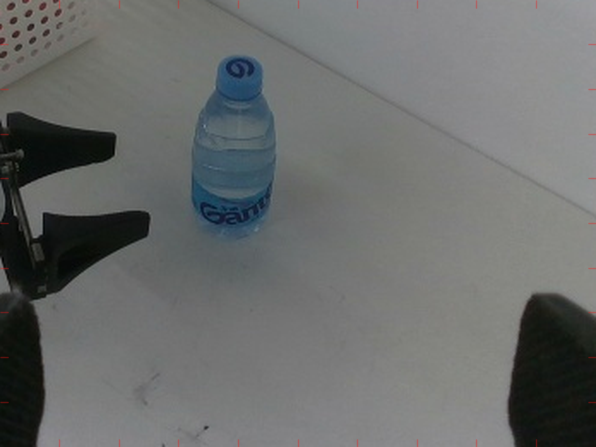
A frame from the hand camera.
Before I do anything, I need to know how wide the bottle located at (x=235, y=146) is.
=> About 60 millimeters, judging by the image.
